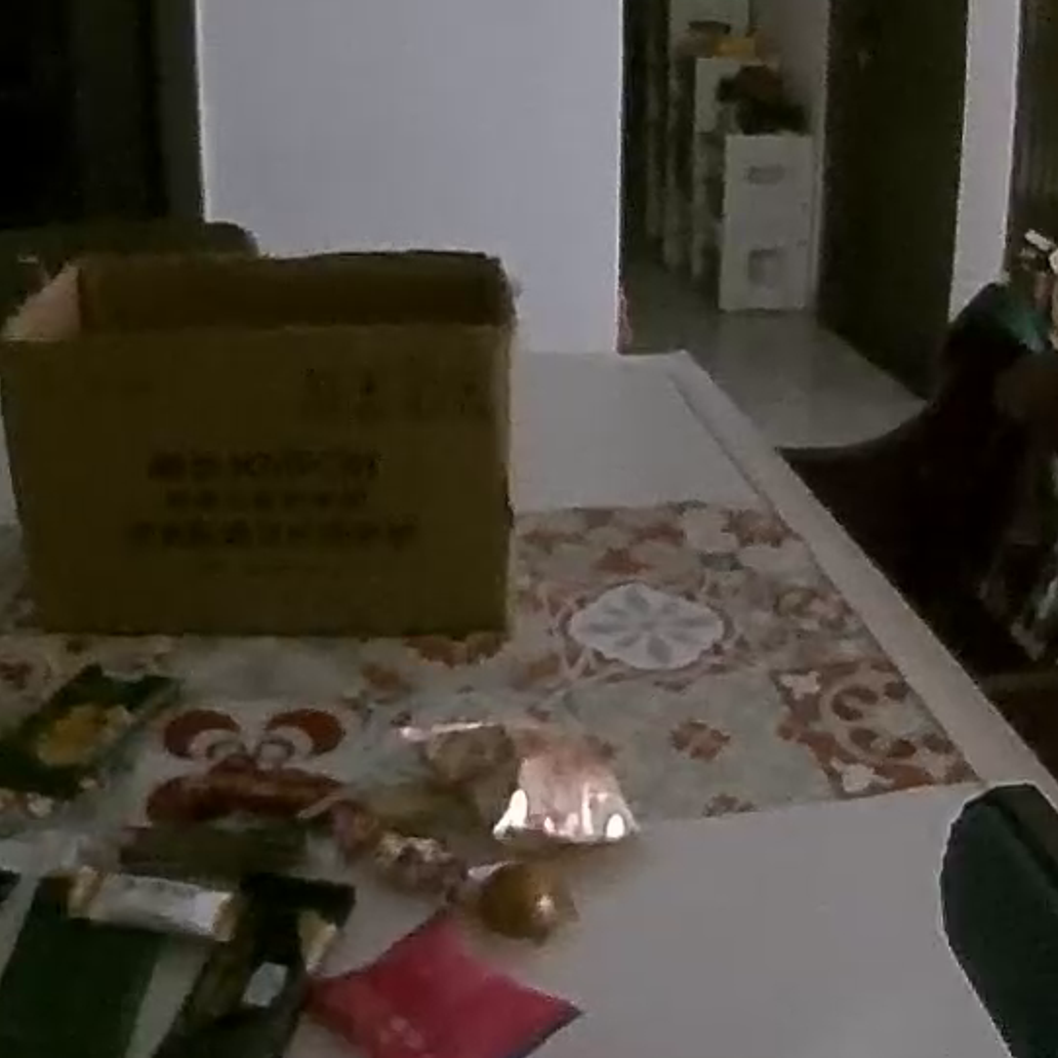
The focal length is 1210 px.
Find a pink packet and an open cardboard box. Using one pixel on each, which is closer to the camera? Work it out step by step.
Pink packet: pixel (446, 1014), depth ≈ 31.0 cm
Open cardboard box: pixel (270, 447), depth ≈ 52.0 cm
Depths: 31.0 < 52.0
Closer: pink packet
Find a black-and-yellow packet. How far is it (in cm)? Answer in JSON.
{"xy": [75, 725], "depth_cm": 46.6}
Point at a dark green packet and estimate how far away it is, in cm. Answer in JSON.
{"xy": [65, 978], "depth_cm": 33.5}
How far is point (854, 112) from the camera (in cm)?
340.5
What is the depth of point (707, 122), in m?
3.858
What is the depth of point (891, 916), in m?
0.372
